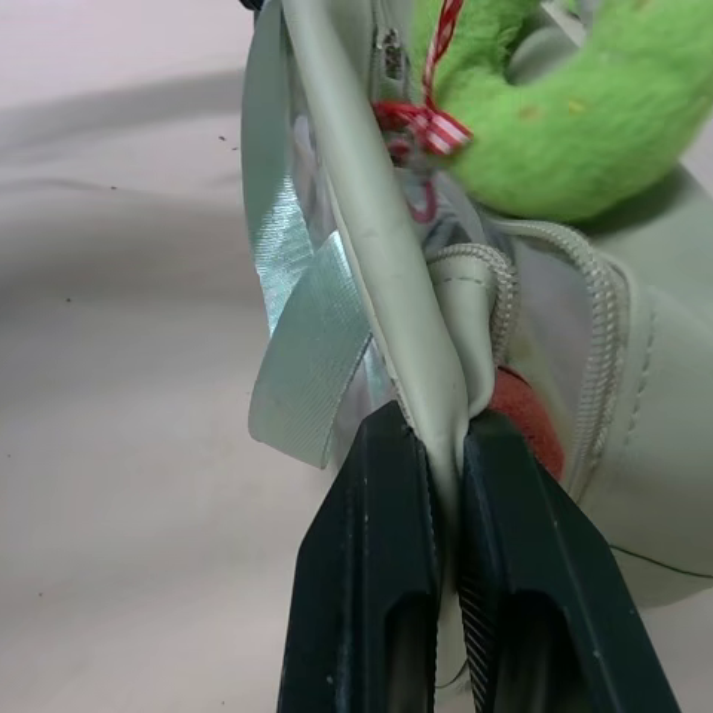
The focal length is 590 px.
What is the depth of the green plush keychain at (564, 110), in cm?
10.7
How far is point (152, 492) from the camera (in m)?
0.234
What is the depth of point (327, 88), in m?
0.103
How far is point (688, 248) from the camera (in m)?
0.099
